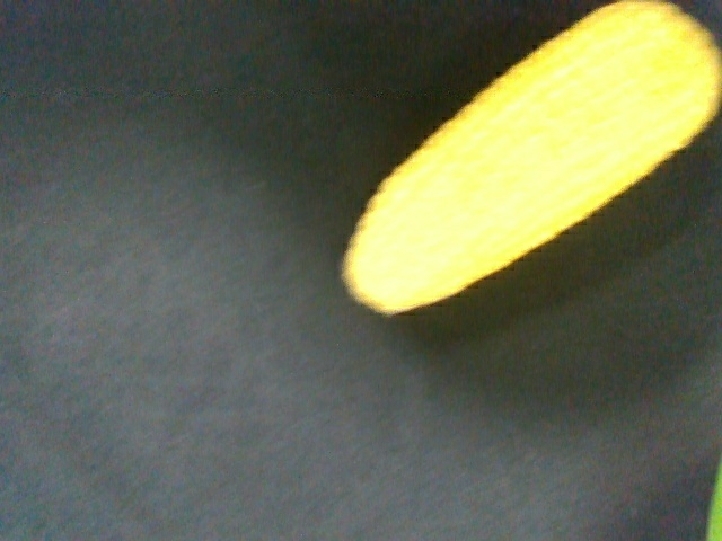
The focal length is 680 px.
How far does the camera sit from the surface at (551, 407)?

Looks like 16.8 cm.

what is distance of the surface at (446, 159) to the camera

Looks like 14.5 cm.

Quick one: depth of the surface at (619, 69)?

Around 13.8 cm.

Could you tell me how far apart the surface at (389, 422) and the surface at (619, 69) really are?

I'd say 9.5 cm.

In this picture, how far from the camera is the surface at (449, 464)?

16.9 cm from the camera.

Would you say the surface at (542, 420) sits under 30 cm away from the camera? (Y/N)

Y.

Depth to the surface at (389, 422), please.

The surface at (389, 422) sits about 16.9 cm away.

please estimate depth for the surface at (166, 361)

Estimated at 17.1 cm.

